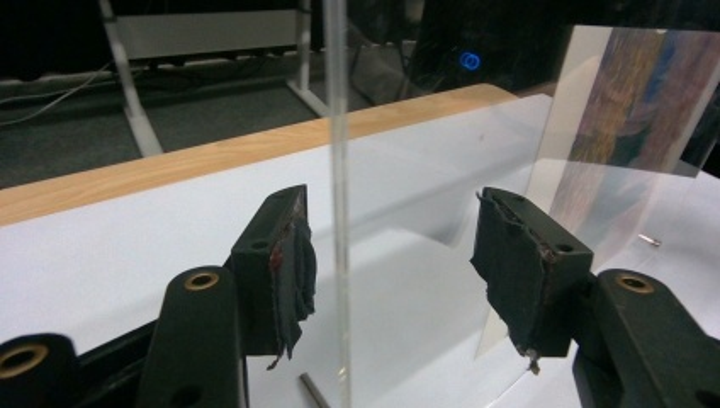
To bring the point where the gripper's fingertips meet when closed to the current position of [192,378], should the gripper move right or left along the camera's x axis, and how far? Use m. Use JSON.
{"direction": "left", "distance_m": 0.032}

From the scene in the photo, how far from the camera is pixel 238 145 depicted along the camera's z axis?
406mm

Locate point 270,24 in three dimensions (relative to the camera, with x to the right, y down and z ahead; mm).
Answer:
(-425, -855, 1747)

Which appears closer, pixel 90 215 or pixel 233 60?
pixel 90 215

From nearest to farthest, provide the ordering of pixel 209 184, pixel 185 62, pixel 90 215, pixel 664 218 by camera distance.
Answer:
pixel 90 215 < pixel 209 184 < pixel 664 218 < pixel 185 62

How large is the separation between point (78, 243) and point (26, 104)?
70.20 inches

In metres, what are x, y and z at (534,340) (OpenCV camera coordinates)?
(0.035, 0.027, 0.073)

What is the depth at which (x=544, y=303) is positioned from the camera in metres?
0.070

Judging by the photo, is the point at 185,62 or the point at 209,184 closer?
the point at 209,184

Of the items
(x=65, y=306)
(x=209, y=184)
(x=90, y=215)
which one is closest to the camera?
(x=65, y=306)

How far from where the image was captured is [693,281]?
305mm

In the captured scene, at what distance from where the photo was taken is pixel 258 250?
74 mm

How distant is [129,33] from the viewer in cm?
141.3

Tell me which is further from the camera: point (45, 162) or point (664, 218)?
point (45, 162)

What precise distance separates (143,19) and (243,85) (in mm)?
559

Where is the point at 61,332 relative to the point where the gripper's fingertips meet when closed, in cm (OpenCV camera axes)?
(-17.9, 6.5, 9.4)

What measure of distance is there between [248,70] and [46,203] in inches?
75.04

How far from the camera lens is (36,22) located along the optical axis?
1450mm

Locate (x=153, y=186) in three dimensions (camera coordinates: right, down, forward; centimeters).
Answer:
(-19.0, -1.7, 33.8)

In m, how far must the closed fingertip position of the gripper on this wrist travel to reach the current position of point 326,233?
0.185

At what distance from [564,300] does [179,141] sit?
1619 millimetres

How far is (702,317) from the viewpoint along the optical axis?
27.6 centimetres

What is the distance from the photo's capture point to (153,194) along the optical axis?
30.3 centimetres

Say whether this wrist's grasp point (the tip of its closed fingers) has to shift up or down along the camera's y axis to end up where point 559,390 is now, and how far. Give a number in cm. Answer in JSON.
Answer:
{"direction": "down", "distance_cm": 10.4}

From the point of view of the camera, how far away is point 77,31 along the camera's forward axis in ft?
4.995

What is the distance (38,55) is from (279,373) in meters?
1.970

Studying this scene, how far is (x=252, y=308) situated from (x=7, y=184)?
1560mm
